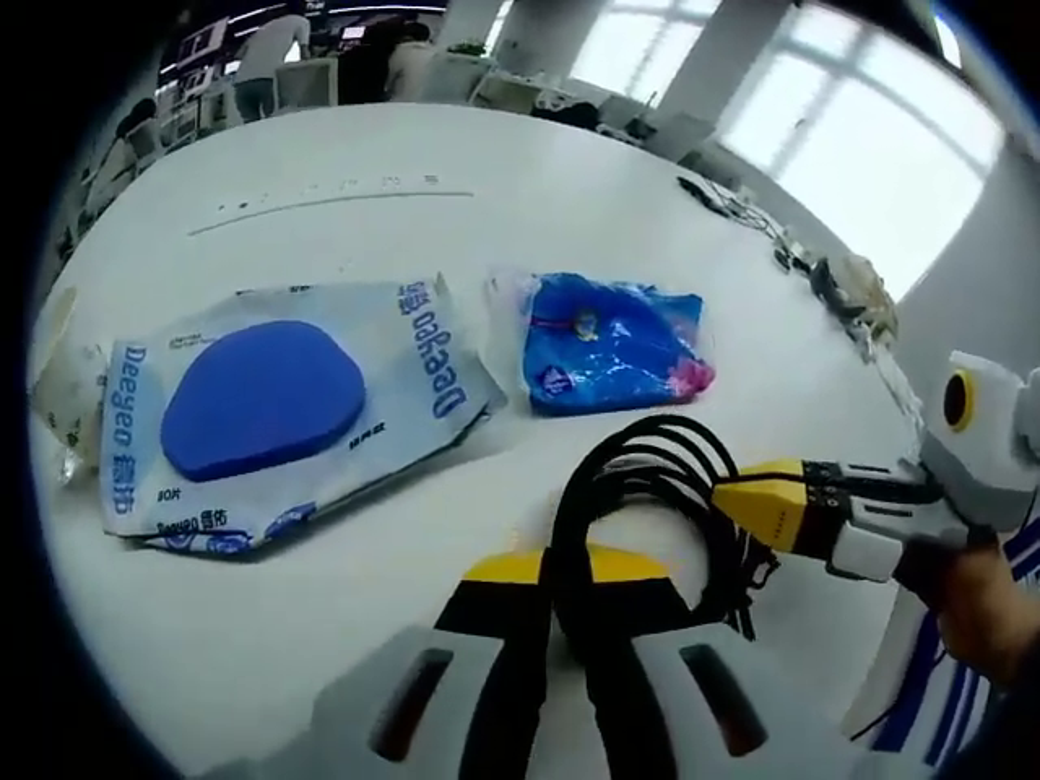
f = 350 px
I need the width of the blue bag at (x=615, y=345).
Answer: 7.3 centimetres.
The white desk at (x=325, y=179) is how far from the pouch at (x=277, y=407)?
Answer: 28.1 centimetres.
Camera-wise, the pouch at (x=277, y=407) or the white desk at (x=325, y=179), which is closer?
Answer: The pouch.
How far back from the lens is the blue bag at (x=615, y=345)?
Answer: 20.2 centimetres.
